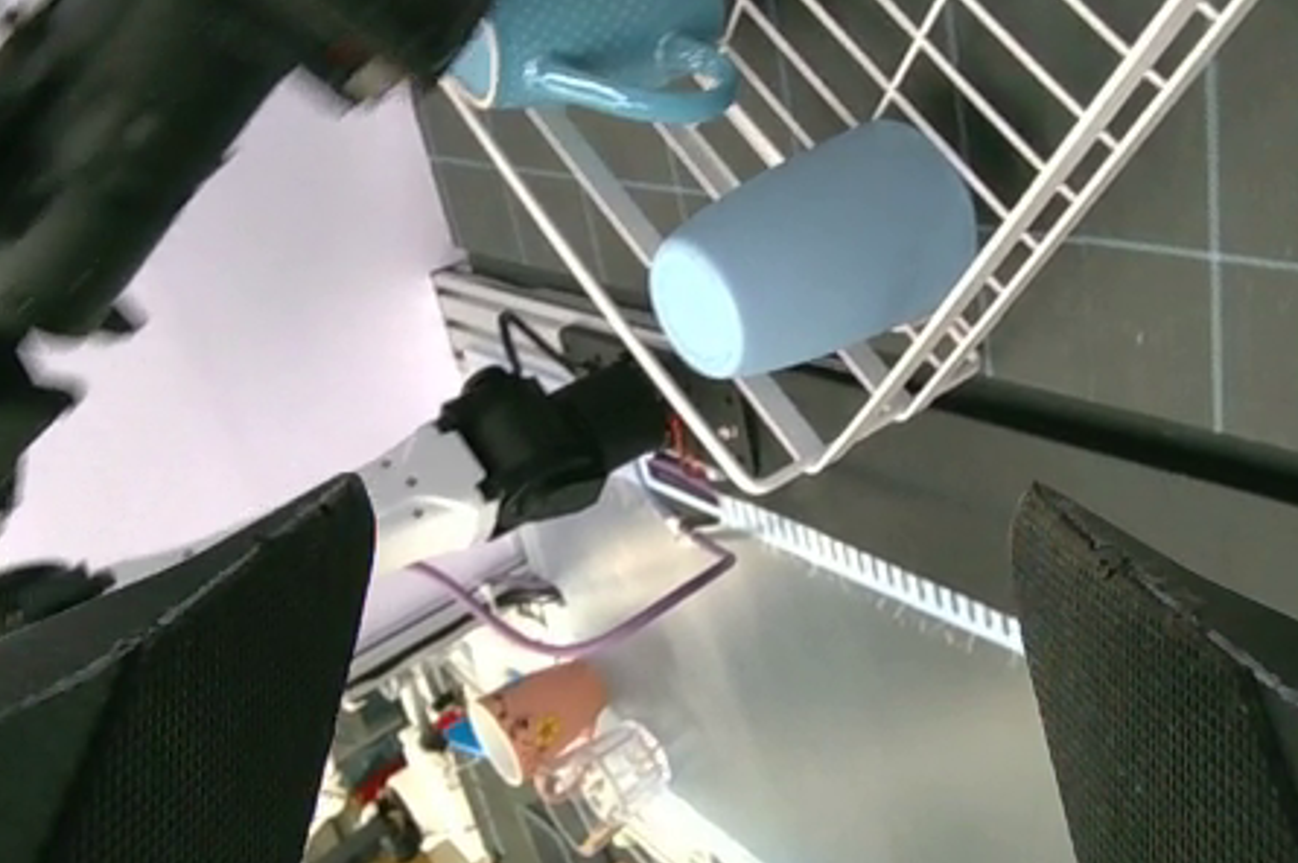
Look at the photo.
In the real world, how wide is the beige cup? Tell me briefly.
=> Roughly 7.5 cm.
wondering how long the beige cup is
Tell me briefly.
=> Looks like 12.1 cm.
The beige cup at [541, 712] from the pale blue handled mug at [605, 18], distance? Answer in a sentence.
=> It's about 70.0 cm.
Estimate how far from the lens the beige cup is. Tell me briefly.
=> Maybe 98.6 cm.
